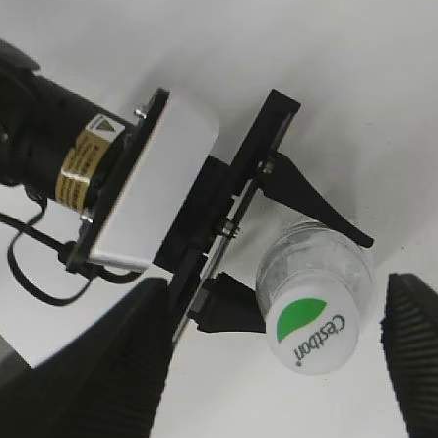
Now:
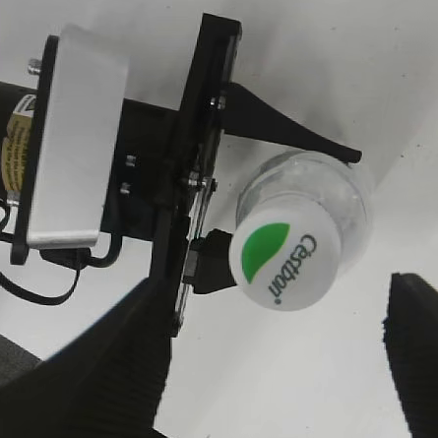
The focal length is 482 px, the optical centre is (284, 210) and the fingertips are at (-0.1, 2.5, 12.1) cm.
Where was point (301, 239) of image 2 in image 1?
[333, 317]
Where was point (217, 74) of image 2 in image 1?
[268, 141]
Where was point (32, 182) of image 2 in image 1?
[109, 207]
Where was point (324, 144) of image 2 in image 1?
[345, 226]
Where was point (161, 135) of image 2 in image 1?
[210, 183]
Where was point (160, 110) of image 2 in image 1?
[215, 161]
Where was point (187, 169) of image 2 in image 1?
[224, 218]
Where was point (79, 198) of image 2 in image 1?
[144, 229]
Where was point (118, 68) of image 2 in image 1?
[209, 131]
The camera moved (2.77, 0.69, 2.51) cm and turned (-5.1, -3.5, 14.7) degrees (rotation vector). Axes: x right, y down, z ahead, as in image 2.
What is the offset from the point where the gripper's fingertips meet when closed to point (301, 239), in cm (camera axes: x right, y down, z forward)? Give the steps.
In image 1: (333, 317)
Lens distortion: small
Corrected for the turn = (333, 317) rotated by (5.1, 3.5, -14.7) degrees = (382, 254)
Parallax in x = 382 - 301 = 81 px
Pixels from centre = 382 - 284 = 98 px
Depth = (focal length * move right - pixels from centre * move ahead) / parallax = (482 * 2.77 - 98 * 2.51) / 81 = (1335.14 - 245.98) / 81 = 1089.16 / 81 = 13.4 cm
Right of the camera = (x - centre x) * depth / focal length = (301 - 284) * 13.4 / 482 = 0.5 cm
Down from the camera = (y - centre y) * depth / focal length = (239 - 210) * 13.4 / 482 = 0.8 cm
Offset = (right, down, depth) - fingertips = (0.5, 0.8, 13.4) - (-0.1, 2.5, 12.1) = (0.6, -1.7, 1.3) cm
Between the fingers? no
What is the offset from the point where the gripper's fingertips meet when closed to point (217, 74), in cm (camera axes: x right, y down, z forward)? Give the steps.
In image 1: (268, 141)
Lens distortion: small
Corrected for the turn = (268, 141) rotated by (5.1, 3.5, -14.7) degrees = (274, 100)
Parallax in x = 274 - 217 = 57 px
Pixels from centre = 274 - 284 = -10 px
Depth = (focal length * move right - pixels from centre * move ahead) / parallax = (482 * 2.77 - (-10) * 2.51) / 57 = (1335.14 - (-25.1)) / 57 = 1360.24 / 57 = 23.9 cm
Right of the camera = (x - centre x) * depth / focal length = (217 - 284) * 23.9 / 482 = -3.3 cm
Down from the camera = (y - centre y) * depth / focal length = (74 - 210) * 23.9 / 482 = -6.7 cm
Offset = (right, down, depth) - fingertips = (-3.3, -6.7, 23.9) - (-0.1, 2.5, 12.1) = (-3.2, -9.2, 11.8) cm
Between the fingers? no
